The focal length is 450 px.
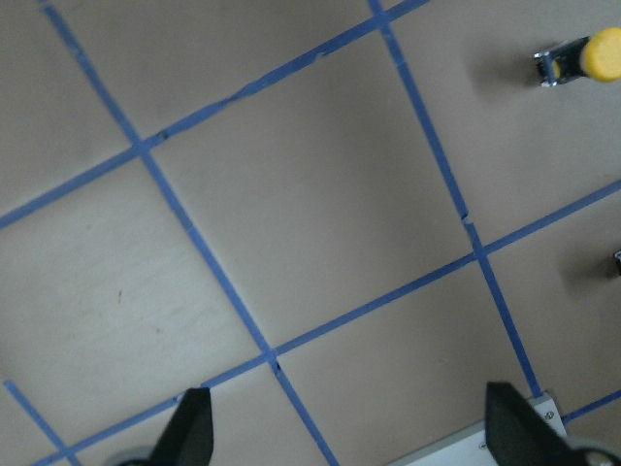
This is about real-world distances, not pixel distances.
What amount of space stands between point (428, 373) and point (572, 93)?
1.015ft

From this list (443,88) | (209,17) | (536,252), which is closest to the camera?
(209,17)

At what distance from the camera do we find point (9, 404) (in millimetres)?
460

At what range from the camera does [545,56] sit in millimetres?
380

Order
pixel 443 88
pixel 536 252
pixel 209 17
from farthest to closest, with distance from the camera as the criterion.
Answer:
pixel 536 252 → pixel 443 88 → pixel 209 17

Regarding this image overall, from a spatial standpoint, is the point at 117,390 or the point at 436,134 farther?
the point at 117,390

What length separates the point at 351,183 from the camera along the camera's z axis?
1.378 feet

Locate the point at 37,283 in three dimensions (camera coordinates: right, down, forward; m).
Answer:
(-0.260, 0.048, 0.426)

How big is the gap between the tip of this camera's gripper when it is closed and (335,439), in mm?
382

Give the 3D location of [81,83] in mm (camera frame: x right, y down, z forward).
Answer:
(-194, -126, 379)

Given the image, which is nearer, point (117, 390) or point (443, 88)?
point (443, 88)

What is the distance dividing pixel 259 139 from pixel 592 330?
0.40 m

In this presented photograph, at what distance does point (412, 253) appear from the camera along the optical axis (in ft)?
1.46

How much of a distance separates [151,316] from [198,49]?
0.25 metres

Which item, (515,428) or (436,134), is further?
(436,134)

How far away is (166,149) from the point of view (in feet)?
1.31

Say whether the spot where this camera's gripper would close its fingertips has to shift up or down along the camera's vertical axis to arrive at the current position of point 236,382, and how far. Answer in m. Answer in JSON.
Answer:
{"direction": "down", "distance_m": 0.099}

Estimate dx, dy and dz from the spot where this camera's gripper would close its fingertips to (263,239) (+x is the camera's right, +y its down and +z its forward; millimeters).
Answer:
(-58, -52, 269)

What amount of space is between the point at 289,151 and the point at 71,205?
20.3 centimetres

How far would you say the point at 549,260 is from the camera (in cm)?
45.6

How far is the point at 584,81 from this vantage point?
408 millimetres

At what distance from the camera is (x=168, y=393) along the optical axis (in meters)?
0.47

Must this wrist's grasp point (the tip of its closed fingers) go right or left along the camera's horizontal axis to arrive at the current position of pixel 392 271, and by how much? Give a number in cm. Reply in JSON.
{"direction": "right", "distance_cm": 6.8}

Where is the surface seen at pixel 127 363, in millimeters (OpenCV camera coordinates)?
(-187, 132, 456)

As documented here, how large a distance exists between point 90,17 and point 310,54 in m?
0.18

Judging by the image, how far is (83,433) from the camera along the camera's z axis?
1.562ft

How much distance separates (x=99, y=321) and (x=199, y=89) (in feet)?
0.80
